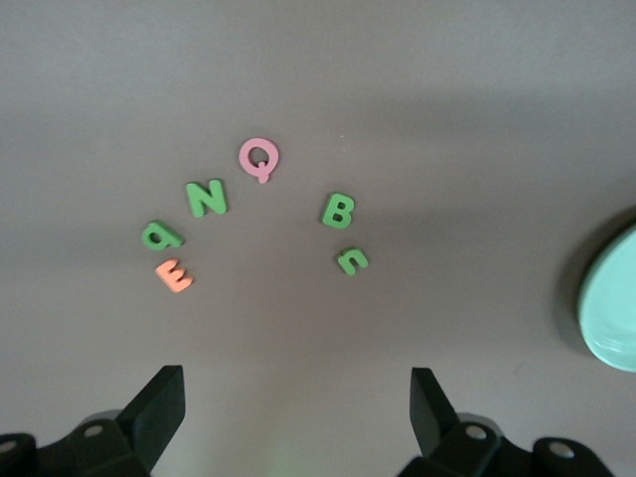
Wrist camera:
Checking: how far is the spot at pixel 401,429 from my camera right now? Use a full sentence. The camera's distance to the spot at pixel 401,429 comes out to 481 mm.
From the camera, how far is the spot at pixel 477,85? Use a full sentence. The spot at pixel 477,85 has a depth from the camera of 327 mm.
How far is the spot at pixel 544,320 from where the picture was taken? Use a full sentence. The estimated depth of the spot at pixel 544,320 from the camera is 428 mm.
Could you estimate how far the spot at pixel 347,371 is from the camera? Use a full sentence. The distance between the lens and the spot at pixel 347,371 is 440 mm.
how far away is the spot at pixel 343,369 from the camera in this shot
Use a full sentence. The spot at pixel 343,369 is at a depth of 438 mm.
